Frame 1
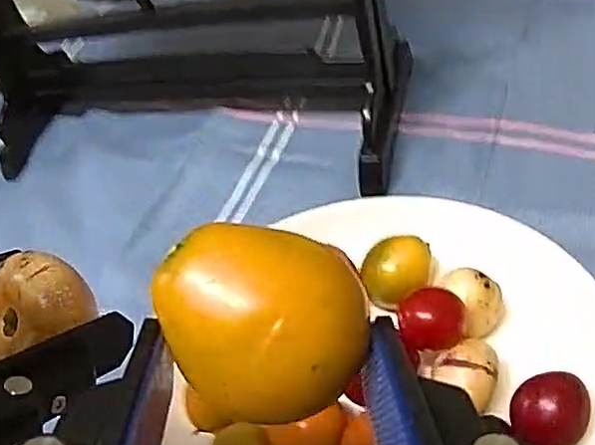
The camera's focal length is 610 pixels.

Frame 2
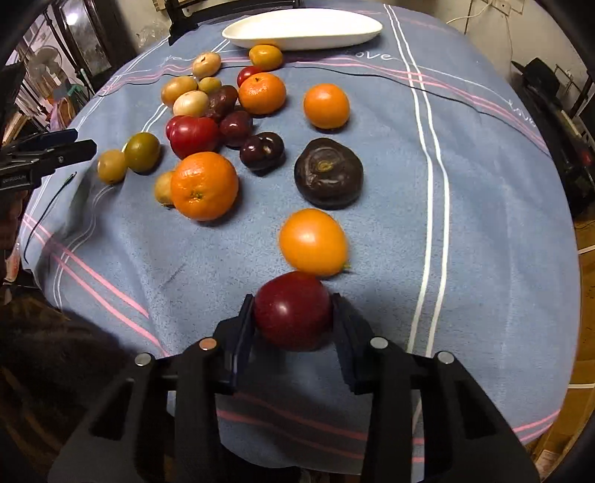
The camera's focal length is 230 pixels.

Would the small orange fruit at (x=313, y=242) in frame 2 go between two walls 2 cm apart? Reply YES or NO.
NO

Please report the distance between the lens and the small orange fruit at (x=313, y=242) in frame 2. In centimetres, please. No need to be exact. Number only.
11

